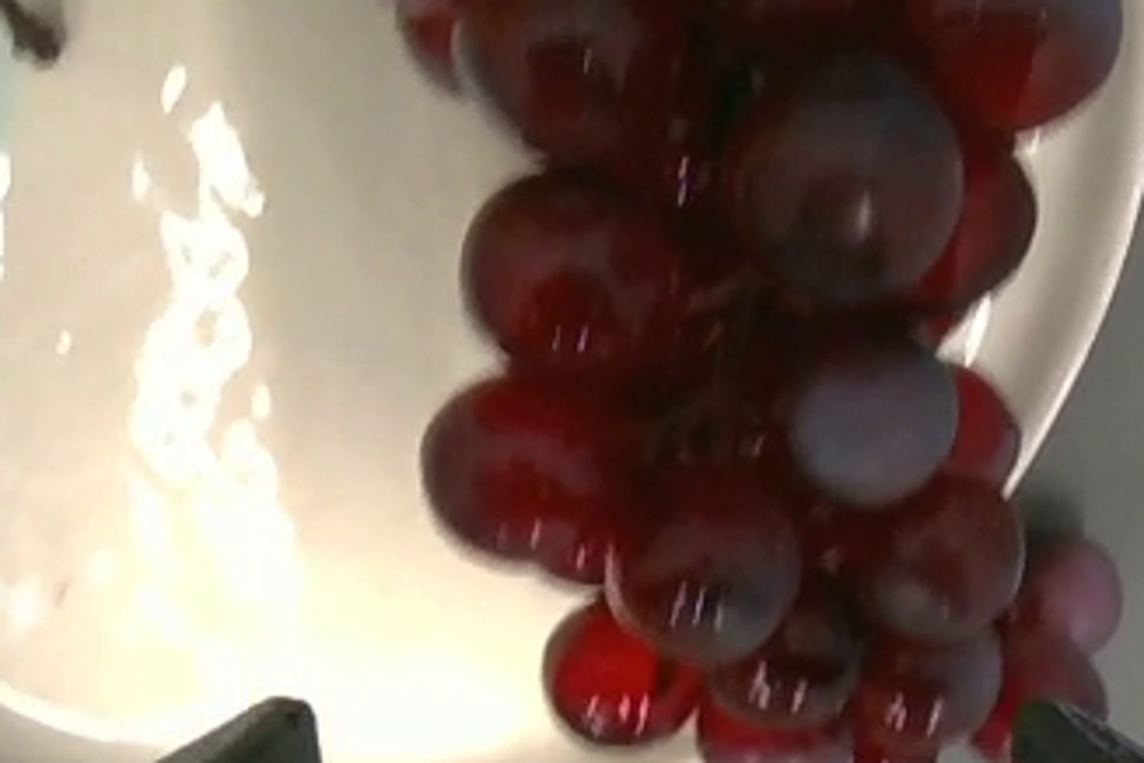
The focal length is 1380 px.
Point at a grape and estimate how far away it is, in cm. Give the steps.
Pixel: (767, 222)
Edge pixels: (775, 91), (921, 270)
Apparent size = sqrt((921 - 775)^2 + (270 - 91)^2) = 231 px
True size: about 1.9 cm
Depth = focal length * true size / apparent size = 1380 * 1.9 / 231 = 11.4 cm
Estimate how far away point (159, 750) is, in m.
0.20
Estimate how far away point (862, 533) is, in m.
0.15
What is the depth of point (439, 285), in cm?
17.7
